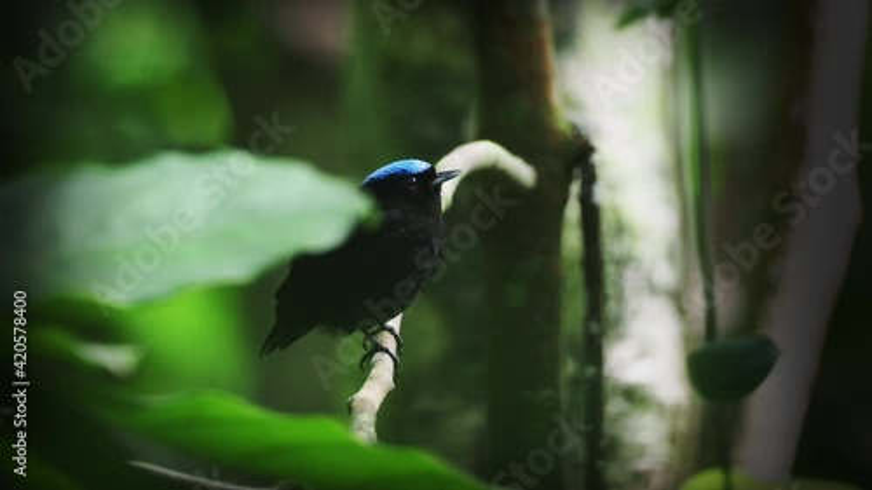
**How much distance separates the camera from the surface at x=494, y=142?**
56.1 cm.

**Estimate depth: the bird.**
51.9 cm.

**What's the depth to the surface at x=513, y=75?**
56.3 cm.

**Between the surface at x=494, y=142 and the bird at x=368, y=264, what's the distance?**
7.2 cm.

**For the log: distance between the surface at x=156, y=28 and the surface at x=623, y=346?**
19.4 cm.

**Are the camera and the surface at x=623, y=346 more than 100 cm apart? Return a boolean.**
False

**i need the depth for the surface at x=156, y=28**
51.7 cm.

